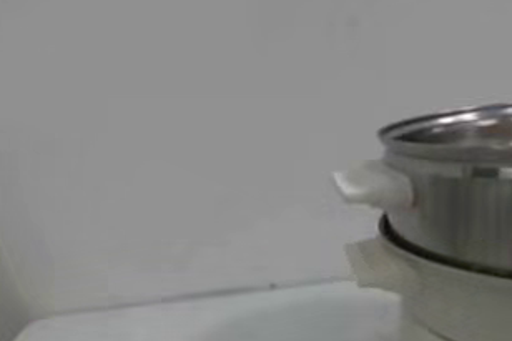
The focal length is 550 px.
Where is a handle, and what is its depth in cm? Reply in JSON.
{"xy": [369, 185], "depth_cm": 35.6}
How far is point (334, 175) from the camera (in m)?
0.40
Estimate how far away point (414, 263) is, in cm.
35.5
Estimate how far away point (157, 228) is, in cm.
70.1
